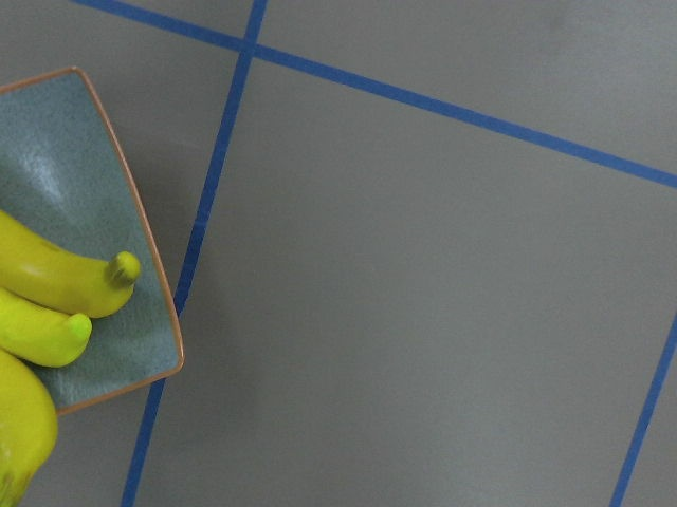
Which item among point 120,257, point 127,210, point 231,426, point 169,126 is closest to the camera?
point 120,257

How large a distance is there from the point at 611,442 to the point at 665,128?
265 millimetres

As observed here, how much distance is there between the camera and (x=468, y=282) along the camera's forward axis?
39.8 centimetres

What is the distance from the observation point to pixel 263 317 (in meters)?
0.393

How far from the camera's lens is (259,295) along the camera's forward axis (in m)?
0.391

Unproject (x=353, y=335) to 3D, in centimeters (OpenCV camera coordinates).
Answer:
(1.2, 6.5, 39.8)

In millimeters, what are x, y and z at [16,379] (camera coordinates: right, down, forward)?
(-202, 78, 307)

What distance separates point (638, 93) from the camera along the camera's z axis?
39.0cm

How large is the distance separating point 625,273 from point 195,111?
1.211 feet

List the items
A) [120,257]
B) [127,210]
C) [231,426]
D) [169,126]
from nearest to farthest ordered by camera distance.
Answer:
[120,257]
[127,210]
[169,126]
[231,426]

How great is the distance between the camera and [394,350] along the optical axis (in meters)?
0.401

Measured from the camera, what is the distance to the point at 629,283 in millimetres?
405

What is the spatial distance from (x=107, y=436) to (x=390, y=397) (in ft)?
0.760

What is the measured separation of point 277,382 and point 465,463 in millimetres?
173

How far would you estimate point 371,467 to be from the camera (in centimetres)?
40.9

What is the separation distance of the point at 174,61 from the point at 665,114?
390 millimetres

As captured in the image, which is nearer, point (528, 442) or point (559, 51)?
point (559, 51)

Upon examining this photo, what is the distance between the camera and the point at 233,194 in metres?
0.382

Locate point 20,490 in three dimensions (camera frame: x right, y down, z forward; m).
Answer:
(-0.183, 0.136, 0.281)

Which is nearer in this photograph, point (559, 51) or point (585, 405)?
point (559, 51)

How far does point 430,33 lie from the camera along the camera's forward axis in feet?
1.240

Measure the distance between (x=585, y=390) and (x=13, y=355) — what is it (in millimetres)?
433

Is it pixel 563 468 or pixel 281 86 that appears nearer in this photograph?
pixel 281 86
